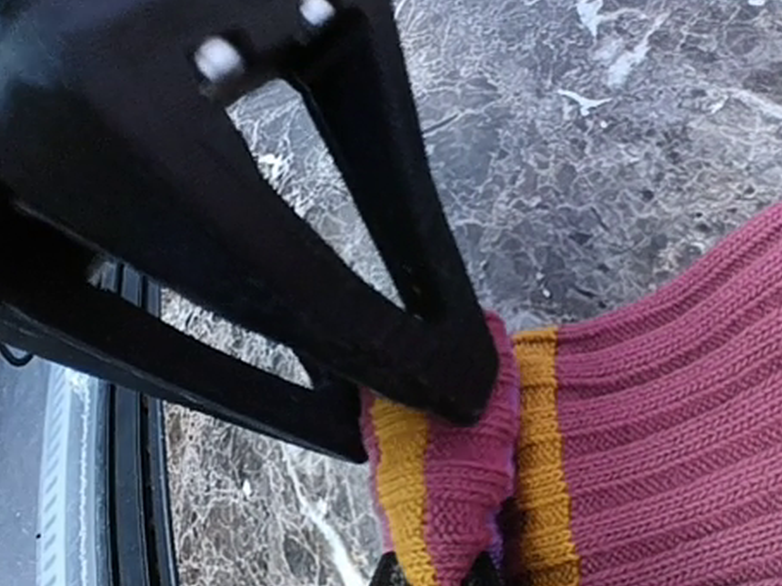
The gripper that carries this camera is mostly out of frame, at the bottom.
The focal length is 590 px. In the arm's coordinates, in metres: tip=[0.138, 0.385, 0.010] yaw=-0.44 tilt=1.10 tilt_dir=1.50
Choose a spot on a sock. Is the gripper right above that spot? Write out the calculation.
Sock: pixel (748, 461)
Spot straight below the gripper: (476, 577)
Gap right in the image: about 0.053 m
Gap up in the image: about 0.012 m
Image right, in the arm's axes = (cos(yaw), sin(yaw)) = (cos(-0.44), sin(-0.44)) = (0.905, -0.426)
Image up, in the arm's axes = (-sin(yaw), cos(yaw)) = (0.426, 0.905)
Move = gap right * image right + gap up * image up = 0.053 * (0.905, -0.426) + 0.012 * (0.426, 0.905) = (0.053, -0.012) m
New position = tip + move = (0.138, 0.385) + (0.053, -0.012) = (0.191, 0.373) m
Length of the move = sqrt(0.053^2 + (-0.012)^2) = 0.054 m
Lined up (within 0.02 m)? 0.054 >= 0.02, so no
